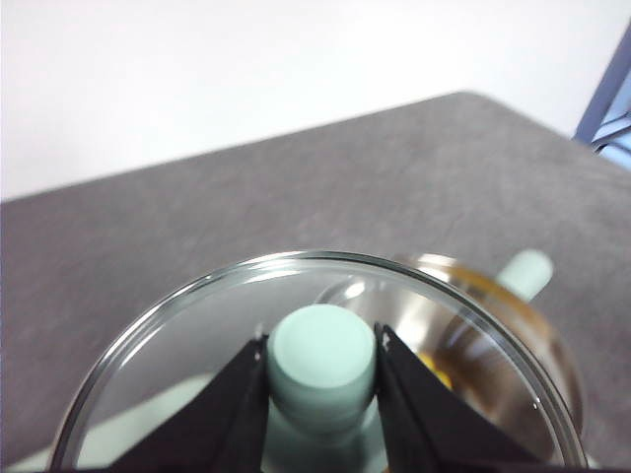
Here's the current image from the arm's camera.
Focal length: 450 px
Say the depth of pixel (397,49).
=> Roughly 0.761 m.
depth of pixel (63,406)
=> Roughly 0.350 m.
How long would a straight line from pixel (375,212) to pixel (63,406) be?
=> Roughly 0.400 m.
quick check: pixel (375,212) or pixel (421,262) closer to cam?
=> Pixel (421,262).
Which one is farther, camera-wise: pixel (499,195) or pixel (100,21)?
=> Pixel (499,195).
